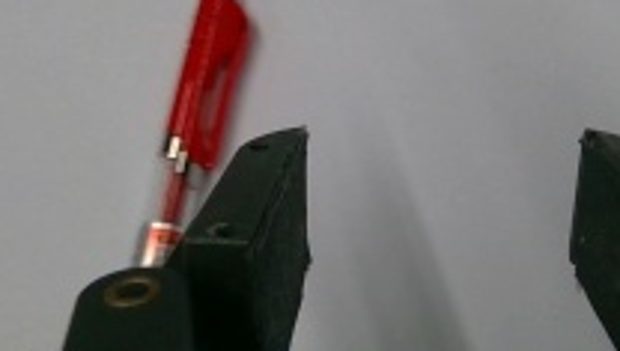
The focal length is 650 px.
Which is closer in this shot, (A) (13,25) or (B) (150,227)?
(B) (150,227)

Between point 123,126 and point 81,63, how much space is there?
0.03 metres

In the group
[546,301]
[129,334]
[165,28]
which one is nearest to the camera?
[129,334]

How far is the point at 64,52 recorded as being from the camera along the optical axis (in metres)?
0.19

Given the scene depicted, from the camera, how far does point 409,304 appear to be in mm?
153

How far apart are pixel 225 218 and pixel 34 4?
15.1 cm

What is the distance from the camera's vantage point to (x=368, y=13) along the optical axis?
0.18 metres

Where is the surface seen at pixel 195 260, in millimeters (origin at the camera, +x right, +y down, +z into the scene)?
(-13, 9, 75)

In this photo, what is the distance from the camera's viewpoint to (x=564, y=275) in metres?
0.15

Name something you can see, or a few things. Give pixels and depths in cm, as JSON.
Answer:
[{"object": "red pen", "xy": [201, 90], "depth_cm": 17.0}]

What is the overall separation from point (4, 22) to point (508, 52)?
0.485ft

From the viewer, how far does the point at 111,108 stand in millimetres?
184

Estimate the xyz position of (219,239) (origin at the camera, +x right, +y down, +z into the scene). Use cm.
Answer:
(-1.0, 0.7, 7.5)

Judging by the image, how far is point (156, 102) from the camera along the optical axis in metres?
0.18

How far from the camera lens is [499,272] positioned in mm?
152

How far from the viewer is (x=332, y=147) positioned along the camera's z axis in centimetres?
16.9

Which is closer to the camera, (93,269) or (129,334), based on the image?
(129,334)
